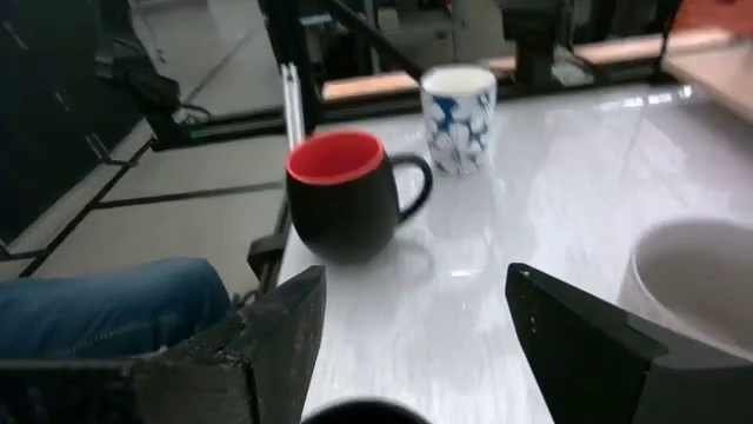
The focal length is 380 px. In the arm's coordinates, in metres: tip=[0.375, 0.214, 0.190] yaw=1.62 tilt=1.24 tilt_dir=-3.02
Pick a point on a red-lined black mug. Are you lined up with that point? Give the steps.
Red-lined black mug: pixel (347, 187)
Going straight down, the gripper lands: below the image
Gap right in the image ≈ -0.054 m
Gap up in the image ≈ 0.171 m
Image right, in the arm's axes = (cos(yaw), sin(yaw)) = (cos(1.62), sin(1.62)) = (-0.049, 0.999)
Image up, in the arm's axes = (-sin(yaw), cos(yaw)) = (-0.999, -0.049)
Move = gap right × image right + gap up × image up = -0.054 × (-0.049, 0.999) + 0.171 × (-0.999, -0.049) = (-0.168, -0.062) m
New position = tip + move = (0.375, 0.214) + (-0.168, -0.062) = (0.207, 0.152) m
Distance to move = √((-0.168)² + (-0.062)²) = 0.179 m
Lined up (within 0.02 m)? 0.179 ≥ 0.02, so no
